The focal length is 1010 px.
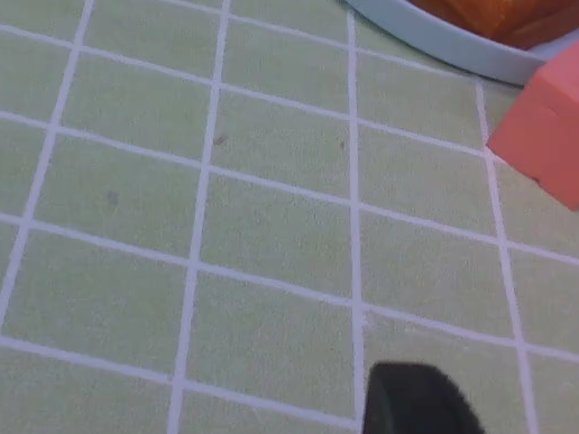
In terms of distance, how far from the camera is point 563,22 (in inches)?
16.37

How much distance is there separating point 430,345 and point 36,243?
0.12 m

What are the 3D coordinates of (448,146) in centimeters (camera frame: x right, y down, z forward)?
(5.5, -2.5, 36.9)

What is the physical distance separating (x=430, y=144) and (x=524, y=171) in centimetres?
3.3

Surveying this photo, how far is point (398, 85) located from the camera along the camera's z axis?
385mm

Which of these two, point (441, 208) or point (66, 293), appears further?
point (441, 208)

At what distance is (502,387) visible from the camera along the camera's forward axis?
30.1 centimetres

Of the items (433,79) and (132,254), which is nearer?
(132,254)

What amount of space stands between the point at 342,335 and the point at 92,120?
0.10m

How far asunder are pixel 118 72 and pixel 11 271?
0.327ft

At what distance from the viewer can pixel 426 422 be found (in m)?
0.10

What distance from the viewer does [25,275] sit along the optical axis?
268mm

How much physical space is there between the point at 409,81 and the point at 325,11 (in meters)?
0.05

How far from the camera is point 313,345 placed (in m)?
0.29

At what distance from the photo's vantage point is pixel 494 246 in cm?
34.2

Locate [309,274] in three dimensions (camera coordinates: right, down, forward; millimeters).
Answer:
(6, 17, 305)

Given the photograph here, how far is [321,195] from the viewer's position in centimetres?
33.2

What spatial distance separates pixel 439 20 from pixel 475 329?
0.402 ft

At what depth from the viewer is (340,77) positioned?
1.243 ft

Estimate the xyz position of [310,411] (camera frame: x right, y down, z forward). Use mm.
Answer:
(5, 51, 271)

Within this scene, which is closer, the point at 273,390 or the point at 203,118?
the point at 273,390
